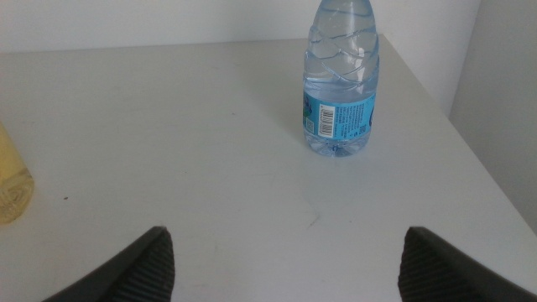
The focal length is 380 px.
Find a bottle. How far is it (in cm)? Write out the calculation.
Position in the image: (341, 51)
Endpoints: (303, 77), (377, 79)
Size in the image = √((377 − 303)² + (79 − 77)²) = 74 px
Real size ≈ 6.3 cm
Distance = focal length × real size / size in the image = 380 × 6.3 / 74 = 32.4 cm
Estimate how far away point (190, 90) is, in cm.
48.9
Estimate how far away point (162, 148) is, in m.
0.390
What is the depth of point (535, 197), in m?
0.483
